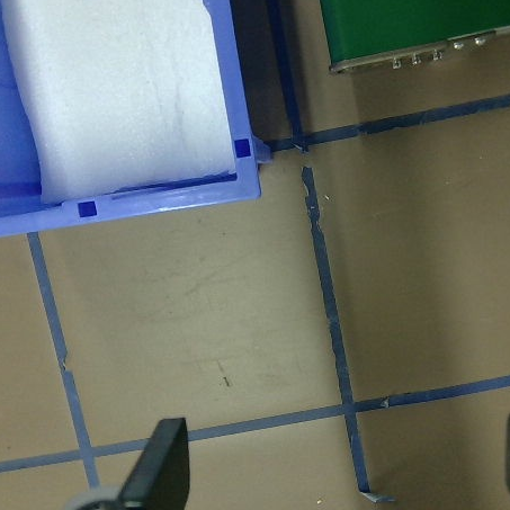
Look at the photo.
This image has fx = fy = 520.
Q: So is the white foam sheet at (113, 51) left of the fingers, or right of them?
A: left
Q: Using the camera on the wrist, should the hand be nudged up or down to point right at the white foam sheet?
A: up
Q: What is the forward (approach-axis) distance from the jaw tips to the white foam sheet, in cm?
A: 25.5
